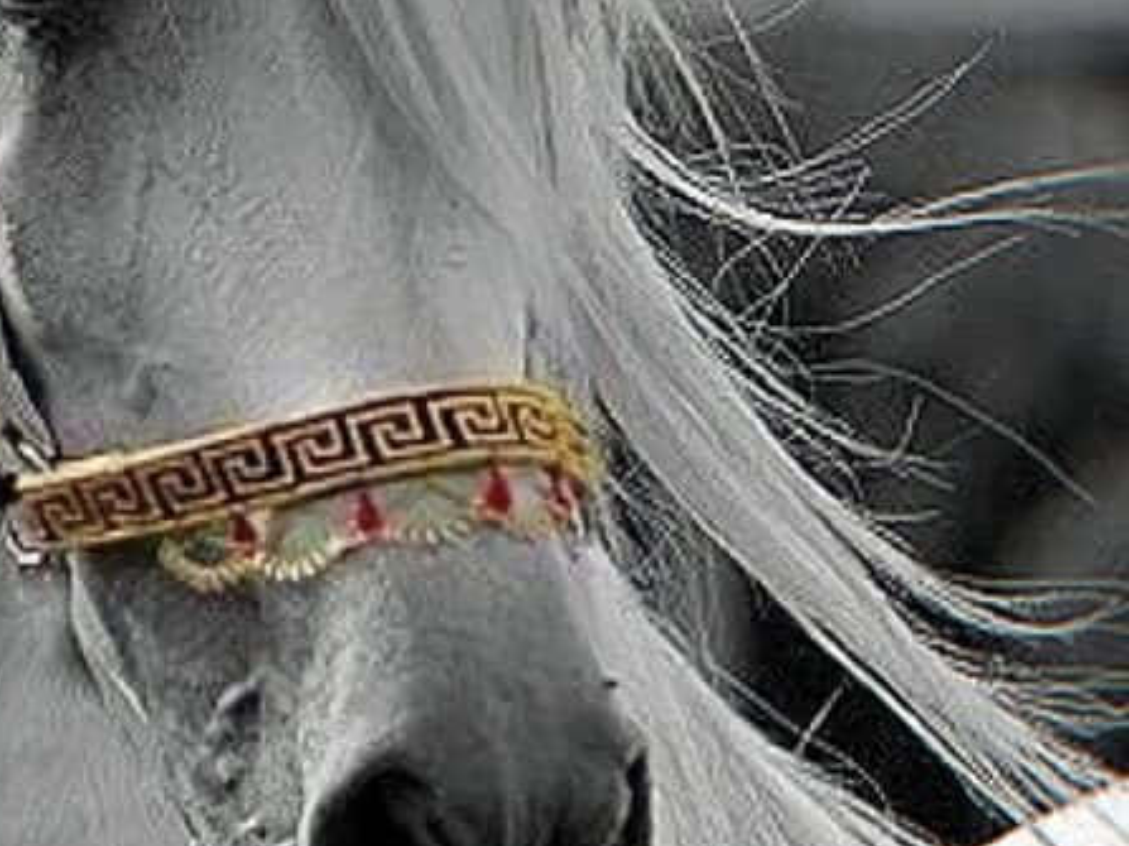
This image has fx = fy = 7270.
Input: Quick one: depth of the greek key pattern band? No need to be exact.
Output: about 2.0m
